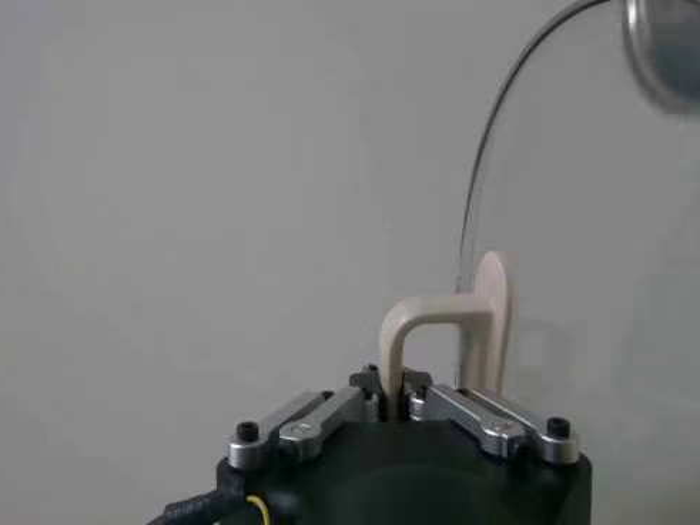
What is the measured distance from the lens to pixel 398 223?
572 mm

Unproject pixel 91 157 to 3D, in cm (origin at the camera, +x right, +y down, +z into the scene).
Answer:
(-34.3, -13.9, 63.0)

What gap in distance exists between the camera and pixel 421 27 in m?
0.521

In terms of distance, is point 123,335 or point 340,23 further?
point 123,335

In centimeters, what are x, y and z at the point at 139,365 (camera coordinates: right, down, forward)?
(-30.3, 14.8, 67.8)

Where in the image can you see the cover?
(616, 328)

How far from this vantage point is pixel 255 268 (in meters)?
0.620

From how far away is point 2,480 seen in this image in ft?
2.453

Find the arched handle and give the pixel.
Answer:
(452, 328)

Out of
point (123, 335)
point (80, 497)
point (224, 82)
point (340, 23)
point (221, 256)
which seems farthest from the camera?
point (80, 497)

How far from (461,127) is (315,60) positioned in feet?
0.615

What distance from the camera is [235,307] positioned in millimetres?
636

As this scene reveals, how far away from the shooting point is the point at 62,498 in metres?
0.735

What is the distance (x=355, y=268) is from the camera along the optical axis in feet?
1.950

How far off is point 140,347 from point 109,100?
1.099ft

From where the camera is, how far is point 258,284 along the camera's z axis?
624 millimetres

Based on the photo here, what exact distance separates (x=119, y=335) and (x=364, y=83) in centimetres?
48.4

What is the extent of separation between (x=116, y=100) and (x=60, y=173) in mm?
133

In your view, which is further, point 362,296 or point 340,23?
point 362,296
